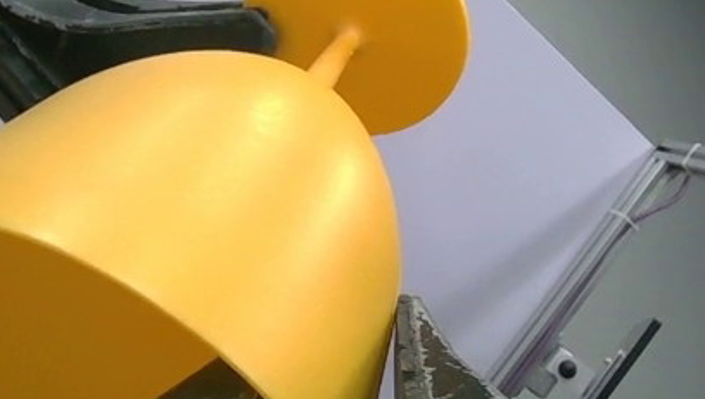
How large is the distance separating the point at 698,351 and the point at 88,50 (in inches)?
117.19

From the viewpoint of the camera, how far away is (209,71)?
132 millimetres

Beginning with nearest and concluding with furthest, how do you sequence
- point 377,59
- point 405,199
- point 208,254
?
point 208,254 < point 377,59 < point 405,199

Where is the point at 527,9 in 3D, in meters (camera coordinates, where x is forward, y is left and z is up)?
(2.308, -0.557, 0.602)

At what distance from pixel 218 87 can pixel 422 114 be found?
12.4cm

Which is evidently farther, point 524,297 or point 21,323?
point 524,297

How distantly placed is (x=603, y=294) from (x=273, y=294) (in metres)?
2.71

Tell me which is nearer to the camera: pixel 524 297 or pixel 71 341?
pixel 71 341

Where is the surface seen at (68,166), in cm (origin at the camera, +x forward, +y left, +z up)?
(10.0, 3.7, 0.4)

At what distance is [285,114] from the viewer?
0.13m

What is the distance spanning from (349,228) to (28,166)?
47 millimetres

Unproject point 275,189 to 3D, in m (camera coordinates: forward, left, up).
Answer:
(0.110, 0.011, 0.002)

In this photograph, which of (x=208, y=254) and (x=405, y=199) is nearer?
(x=208, y=254)

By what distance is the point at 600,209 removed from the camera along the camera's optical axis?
0.92 meters

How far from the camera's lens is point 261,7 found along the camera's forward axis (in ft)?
0.80

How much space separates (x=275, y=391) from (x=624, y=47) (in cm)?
257.0

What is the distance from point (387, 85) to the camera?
0.24 m

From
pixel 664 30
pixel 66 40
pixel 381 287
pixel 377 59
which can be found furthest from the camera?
pixel 664 30

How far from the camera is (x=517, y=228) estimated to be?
0.90 metres

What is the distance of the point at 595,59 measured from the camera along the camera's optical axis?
7.895ft

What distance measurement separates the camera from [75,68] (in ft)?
0.91

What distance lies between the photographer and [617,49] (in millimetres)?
2427

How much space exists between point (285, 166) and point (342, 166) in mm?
14
